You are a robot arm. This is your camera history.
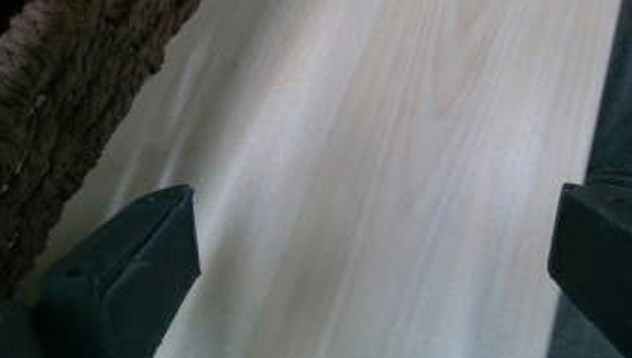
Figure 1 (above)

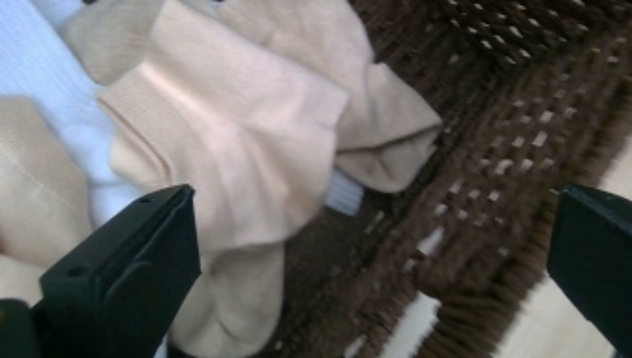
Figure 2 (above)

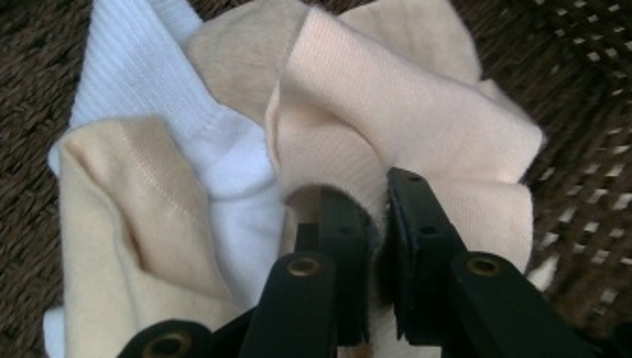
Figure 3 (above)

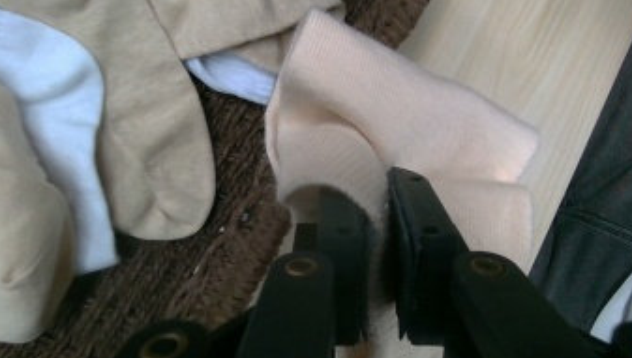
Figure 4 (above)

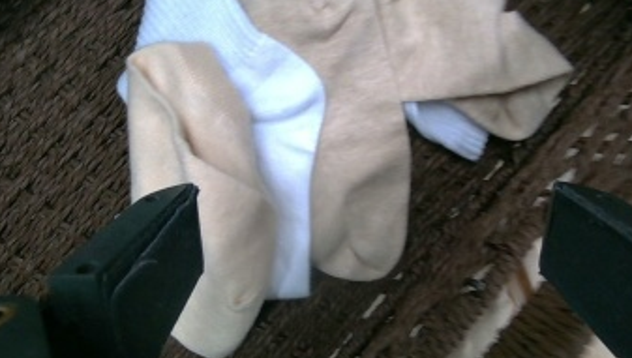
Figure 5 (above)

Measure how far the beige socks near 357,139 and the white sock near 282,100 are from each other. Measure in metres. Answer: 0.042m
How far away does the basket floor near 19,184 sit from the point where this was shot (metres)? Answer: 0.200m
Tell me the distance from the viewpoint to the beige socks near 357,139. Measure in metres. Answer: 0.204m
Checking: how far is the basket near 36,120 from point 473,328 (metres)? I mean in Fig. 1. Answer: 0.149m
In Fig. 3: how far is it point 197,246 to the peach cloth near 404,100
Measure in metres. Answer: 0.089m
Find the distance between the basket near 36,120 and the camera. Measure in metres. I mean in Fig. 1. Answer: 0.096m
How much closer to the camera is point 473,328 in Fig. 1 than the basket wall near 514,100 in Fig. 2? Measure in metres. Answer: 0.046m
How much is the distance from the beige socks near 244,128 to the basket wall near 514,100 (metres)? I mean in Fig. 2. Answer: 0.129m
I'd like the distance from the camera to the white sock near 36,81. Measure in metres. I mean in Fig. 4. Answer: 0.192m
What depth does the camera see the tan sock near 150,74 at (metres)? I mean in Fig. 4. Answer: 0.206m
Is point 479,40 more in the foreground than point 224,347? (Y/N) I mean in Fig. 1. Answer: N
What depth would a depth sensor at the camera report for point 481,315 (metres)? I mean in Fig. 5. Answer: 0.150m
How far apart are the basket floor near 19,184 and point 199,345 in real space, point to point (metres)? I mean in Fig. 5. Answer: 0.120m
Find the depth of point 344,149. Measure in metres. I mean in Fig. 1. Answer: 0.150m
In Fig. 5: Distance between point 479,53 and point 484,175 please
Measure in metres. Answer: 0.065m
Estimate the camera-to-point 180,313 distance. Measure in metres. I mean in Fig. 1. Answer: 0.130m
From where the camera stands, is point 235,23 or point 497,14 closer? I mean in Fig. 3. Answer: point 235,23
